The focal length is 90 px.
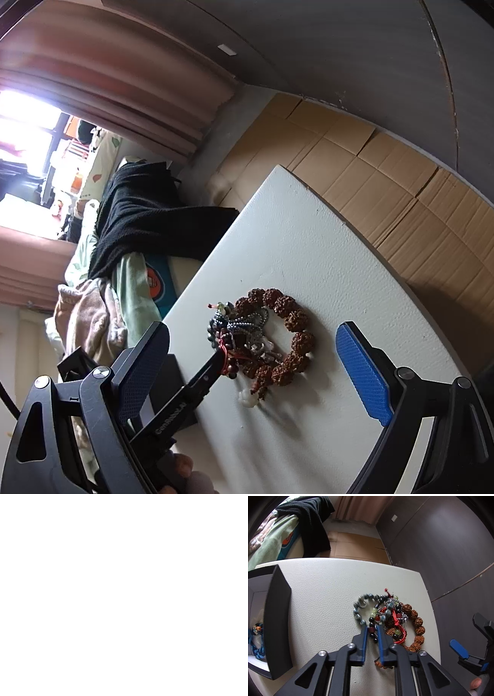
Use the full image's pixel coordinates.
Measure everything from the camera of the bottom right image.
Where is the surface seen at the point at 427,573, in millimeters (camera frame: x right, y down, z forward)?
(376, -198, 528)

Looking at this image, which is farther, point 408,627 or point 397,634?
point 408,627

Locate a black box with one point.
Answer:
(277, 618)

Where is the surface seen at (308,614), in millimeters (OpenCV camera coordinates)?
(-84, 15, 106)

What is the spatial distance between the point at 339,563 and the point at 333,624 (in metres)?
0.11

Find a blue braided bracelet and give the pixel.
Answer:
(257, 643)

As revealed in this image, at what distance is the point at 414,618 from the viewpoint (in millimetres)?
155

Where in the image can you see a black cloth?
[312,519]

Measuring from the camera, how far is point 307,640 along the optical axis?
9.3 centimetres

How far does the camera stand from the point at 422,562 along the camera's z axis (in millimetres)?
555

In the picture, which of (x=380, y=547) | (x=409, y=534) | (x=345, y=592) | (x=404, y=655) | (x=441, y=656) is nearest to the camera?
(x=404, y=655)

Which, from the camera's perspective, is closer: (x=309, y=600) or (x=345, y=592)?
(x=309, y=600)

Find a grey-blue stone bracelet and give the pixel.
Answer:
(358, 604)

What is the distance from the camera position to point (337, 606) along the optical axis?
0.412 feet

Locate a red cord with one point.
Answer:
[396, 623]

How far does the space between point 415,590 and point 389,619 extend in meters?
0.12

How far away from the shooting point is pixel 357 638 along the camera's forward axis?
0.292 feet

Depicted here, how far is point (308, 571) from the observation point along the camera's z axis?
0.12 metres

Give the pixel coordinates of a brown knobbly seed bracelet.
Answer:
(418, 628)

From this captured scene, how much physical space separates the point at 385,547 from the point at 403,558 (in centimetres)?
37.2

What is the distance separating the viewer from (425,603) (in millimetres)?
198

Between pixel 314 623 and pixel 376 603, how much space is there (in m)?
0.10

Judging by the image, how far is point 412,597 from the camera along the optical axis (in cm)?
18.8
